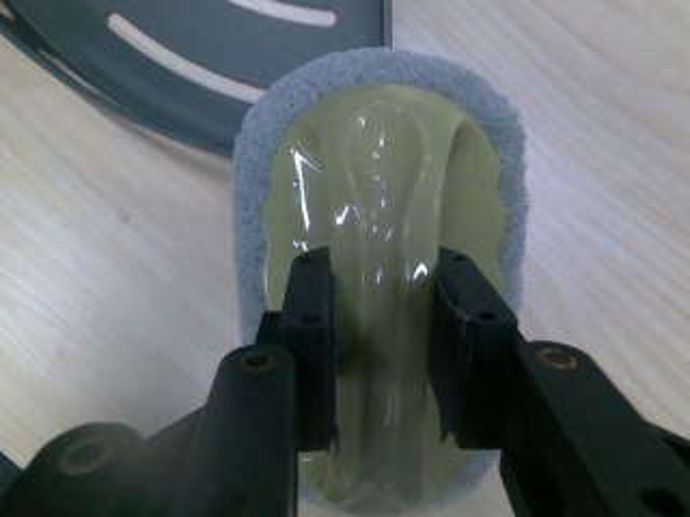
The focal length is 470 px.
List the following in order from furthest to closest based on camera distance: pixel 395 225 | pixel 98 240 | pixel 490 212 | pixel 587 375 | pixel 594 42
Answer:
1. pixel 98 240
2. pixel 594 42
3. pixel 490 212
4. pixel 395 225
5. pixel 587 375

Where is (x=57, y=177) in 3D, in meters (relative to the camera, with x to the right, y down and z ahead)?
(-0.146, -0.041, 0.234)

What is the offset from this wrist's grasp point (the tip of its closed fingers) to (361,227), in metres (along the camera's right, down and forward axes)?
(-0.003, -0.013, -0.019)

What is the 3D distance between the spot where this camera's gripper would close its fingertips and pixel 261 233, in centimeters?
3.1

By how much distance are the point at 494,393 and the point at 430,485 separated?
1.76 inches

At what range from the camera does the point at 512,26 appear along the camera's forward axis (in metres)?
0.214

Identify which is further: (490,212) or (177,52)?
(177,52)

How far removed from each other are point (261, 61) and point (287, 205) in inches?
5.41

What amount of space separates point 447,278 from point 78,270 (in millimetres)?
218

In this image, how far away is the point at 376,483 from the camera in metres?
0.100

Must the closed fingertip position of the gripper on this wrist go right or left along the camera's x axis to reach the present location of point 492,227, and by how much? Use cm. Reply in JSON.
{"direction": "right", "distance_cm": 3.0}

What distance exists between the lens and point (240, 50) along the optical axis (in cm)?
21.9

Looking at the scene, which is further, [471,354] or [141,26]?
[141,26]

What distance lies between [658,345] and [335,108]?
0.217 metres

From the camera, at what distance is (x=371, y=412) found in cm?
9.6

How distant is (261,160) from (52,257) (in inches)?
7.29

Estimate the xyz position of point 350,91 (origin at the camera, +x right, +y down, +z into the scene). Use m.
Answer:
(0.001, -0.037, 0.103)

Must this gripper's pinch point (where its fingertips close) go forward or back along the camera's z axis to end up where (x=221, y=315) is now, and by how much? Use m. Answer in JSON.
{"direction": "forward", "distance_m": 0.127}

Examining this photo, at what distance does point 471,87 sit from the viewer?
10.9 cm

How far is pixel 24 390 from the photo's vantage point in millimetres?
252

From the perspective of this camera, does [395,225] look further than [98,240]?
No

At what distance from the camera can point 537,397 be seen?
0.065 m

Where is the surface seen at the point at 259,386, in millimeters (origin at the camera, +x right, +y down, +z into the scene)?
(-12, 18, 65)

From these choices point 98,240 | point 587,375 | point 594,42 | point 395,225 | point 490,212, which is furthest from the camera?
point 98,240

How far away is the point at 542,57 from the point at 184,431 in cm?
22.0

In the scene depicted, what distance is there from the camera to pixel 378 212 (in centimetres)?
9.3

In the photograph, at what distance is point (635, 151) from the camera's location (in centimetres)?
21.8
